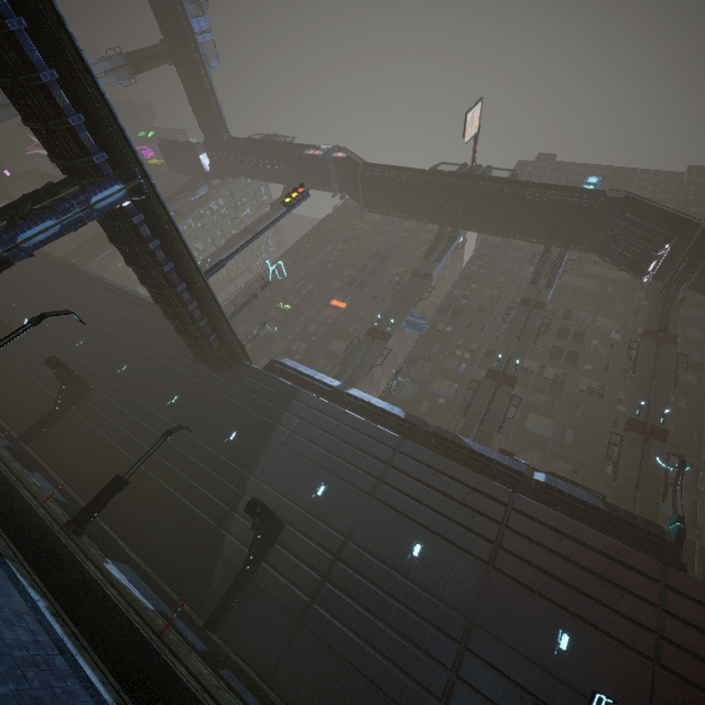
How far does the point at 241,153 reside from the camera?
51750mm

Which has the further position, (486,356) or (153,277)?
(486,356)

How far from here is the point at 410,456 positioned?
19.0 meters

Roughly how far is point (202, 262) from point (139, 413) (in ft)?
80.9

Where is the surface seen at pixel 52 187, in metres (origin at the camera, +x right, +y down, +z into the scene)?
(-12.99, -7.12, 15.25)

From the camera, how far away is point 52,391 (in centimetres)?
2589

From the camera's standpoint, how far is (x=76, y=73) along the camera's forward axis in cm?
1317

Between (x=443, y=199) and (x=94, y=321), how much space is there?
35.1 metres

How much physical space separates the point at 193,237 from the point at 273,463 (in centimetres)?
6550

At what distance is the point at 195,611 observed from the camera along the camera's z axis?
1592 centimetres

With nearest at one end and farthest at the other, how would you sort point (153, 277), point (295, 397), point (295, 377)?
point (153, 277) < point (295, 397) < point (295, 377)

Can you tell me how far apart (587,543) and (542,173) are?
5951cm

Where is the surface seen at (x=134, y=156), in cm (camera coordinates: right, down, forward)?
(-920, -827, 1491)

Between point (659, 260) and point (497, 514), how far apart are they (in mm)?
25017

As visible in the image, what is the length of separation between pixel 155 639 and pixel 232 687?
309cm

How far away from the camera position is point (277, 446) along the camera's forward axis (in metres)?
20.6

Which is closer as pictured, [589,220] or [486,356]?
[589,220]

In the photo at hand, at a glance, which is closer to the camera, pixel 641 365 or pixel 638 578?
pixel 638 578

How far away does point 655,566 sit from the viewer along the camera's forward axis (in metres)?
14.5

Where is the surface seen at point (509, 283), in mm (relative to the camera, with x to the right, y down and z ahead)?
(19009, -8337, 42688)

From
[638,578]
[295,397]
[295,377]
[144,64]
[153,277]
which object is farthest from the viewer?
[144,64]

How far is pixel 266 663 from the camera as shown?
47.0 feet

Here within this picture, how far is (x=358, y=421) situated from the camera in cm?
2075
